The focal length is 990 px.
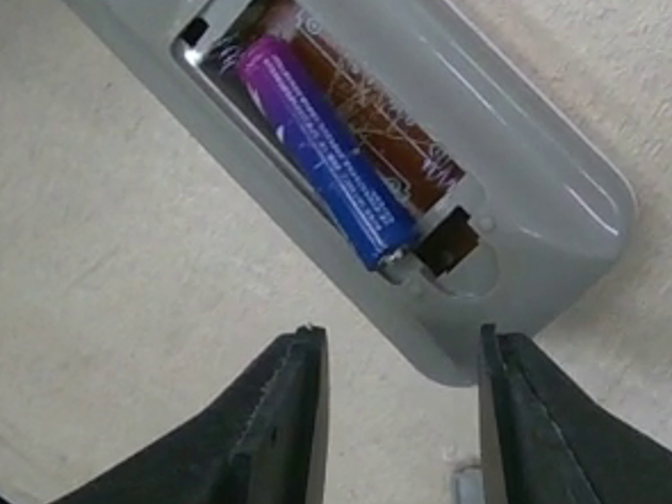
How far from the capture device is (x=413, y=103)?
0.157 m

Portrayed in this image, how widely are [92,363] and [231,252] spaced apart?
0.046 m

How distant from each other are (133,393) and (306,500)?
0.108 metres

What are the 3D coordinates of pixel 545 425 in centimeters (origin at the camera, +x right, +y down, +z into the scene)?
(2.2, 1.8, 10.2)

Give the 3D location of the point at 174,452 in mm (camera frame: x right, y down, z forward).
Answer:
(-15, 19, 98)

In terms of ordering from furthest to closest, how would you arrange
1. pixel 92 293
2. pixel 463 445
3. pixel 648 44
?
pixel 92 293
pixel 463 445
pixel 648 44

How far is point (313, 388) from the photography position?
13.0cm

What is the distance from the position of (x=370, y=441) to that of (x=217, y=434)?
10.5 cm

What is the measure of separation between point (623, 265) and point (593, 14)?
0.145 feet

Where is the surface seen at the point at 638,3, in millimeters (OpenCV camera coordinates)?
(50, -41, 157)

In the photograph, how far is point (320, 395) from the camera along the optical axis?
5.45 inches

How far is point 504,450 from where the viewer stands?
0.385 ft

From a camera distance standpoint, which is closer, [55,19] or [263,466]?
[263,466]

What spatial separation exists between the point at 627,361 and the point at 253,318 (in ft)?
0.245

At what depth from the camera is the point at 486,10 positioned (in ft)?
0.550

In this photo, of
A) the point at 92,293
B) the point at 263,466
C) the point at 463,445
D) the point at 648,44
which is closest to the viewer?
the point at 263,466

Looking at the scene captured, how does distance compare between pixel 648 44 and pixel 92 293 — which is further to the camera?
pixel 92 293

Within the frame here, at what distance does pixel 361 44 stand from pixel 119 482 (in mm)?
88

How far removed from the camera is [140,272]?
21.3 cm

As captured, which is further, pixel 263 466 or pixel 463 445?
pixel 463 445

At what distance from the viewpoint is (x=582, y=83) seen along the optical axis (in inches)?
6.50

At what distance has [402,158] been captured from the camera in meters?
0.160

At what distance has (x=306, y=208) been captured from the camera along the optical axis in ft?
0.564
